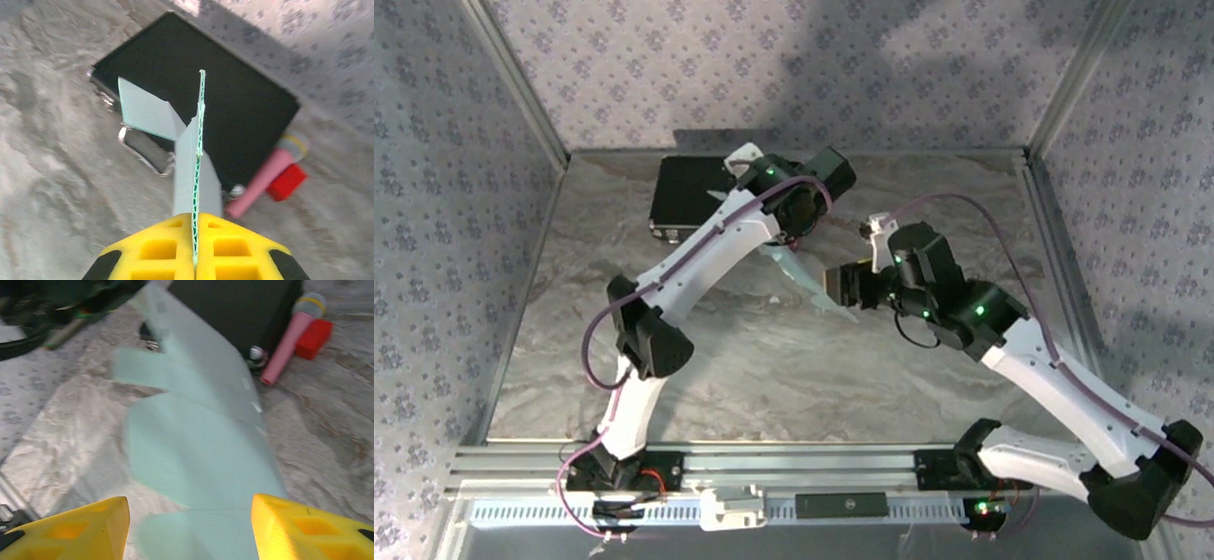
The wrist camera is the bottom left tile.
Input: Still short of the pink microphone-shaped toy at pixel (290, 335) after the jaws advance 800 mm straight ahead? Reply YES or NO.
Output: NO.
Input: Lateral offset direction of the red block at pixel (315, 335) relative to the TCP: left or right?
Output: right
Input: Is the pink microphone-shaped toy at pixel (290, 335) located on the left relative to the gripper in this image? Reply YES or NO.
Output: NO.
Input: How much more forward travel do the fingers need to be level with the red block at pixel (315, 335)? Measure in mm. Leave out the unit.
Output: 324
